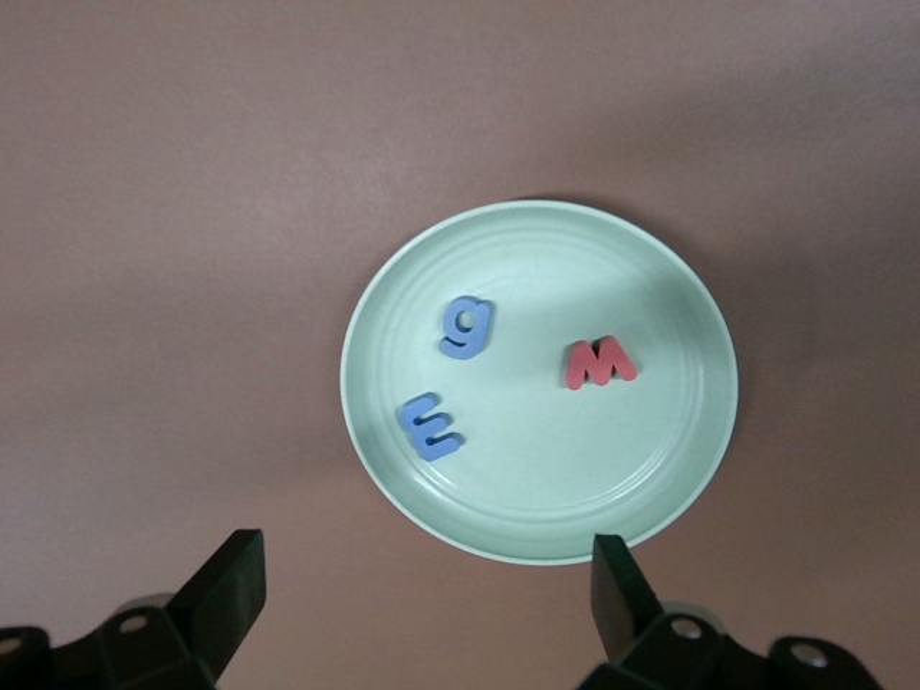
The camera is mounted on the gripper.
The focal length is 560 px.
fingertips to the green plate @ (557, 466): 165 mm
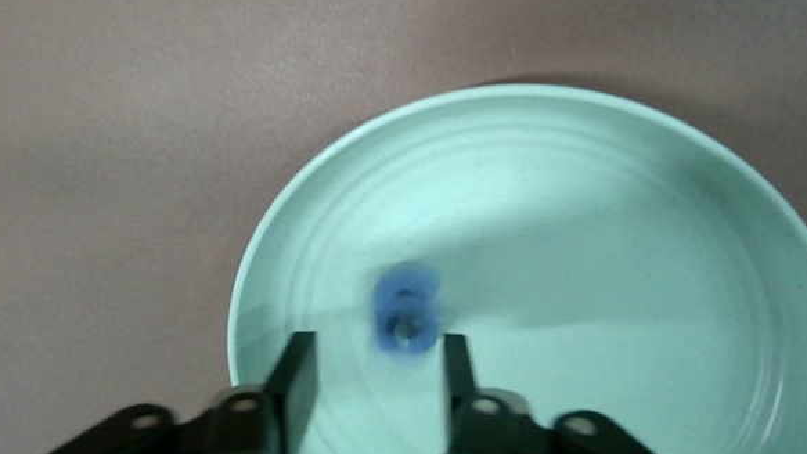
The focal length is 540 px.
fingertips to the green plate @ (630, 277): 92 mm
